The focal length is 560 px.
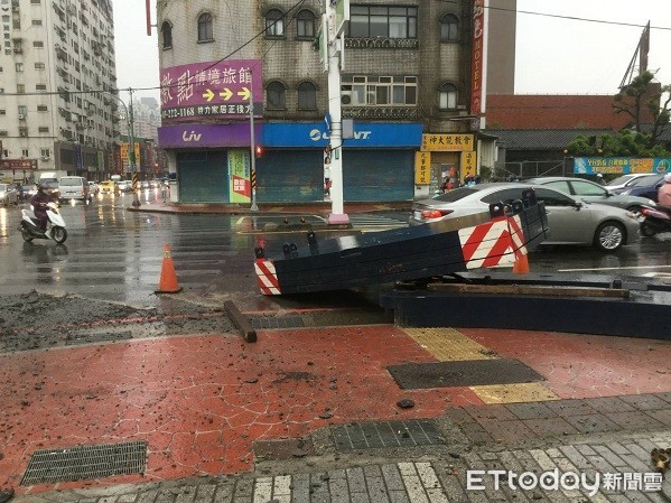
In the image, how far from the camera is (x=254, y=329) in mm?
6487

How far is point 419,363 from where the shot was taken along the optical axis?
5.24 meters

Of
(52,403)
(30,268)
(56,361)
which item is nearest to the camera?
(52,403)

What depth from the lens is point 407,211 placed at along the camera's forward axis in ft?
91.4

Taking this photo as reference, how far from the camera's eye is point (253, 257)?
41.2 ft

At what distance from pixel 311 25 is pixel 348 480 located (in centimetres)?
3104

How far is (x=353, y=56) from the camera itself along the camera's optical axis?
31142 mm

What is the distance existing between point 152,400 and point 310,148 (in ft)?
89.2

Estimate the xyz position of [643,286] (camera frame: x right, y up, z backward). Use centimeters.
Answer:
(341, -38, -625)

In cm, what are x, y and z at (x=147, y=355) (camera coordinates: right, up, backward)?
(-189, -105, -566)

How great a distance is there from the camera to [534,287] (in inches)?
249

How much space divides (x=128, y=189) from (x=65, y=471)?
68811 mm

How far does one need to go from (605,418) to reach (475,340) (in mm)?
1984

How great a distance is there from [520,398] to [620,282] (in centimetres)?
258

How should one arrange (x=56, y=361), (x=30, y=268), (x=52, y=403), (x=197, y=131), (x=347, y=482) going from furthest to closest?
(x=197, y=131) > (x=30, y=268) > (x=56, y=361) > (x=52, y=403) > (x=347, y=482)

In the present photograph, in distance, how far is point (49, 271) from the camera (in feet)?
36.1

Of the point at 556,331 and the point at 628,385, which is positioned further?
the point at 556,331

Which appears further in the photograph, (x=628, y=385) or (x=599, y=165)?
(x=599, y=165)

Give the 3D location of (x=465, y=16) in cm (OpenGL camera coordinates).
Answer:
(718, 1300, -3113)

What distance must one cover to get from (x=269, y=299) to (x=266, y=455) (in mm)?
4898

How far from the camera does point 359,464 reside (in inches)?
137

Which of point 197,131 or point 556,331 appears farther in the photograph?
point 197,131

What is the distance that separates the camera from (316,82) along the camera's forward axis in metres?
30.9
